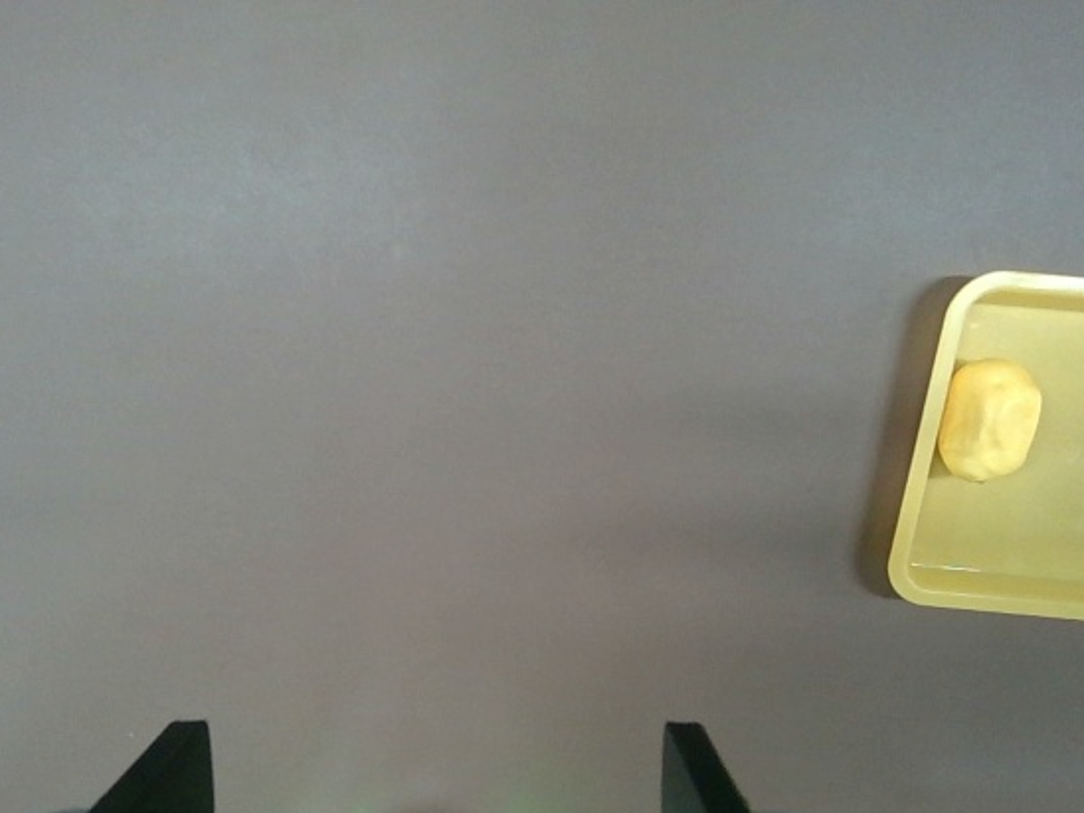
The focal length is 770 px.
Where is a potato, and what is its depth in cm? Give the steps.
Pixel: (992, 418)
Opposite edges: (975, 480), (1004, 361)
Size in pixels = √((1004 − 975)² + (480 − 361)²) = 122 px
Physical size ≈ 9.0 cm
Depth = focal length × physical size ÷ size in pixels = 770 × 9.0 ÷ 122 = 56.8 cm
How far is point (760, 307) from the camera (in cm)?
58.7
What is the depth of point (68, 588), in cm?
68.7
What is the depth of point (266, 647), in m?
0.687
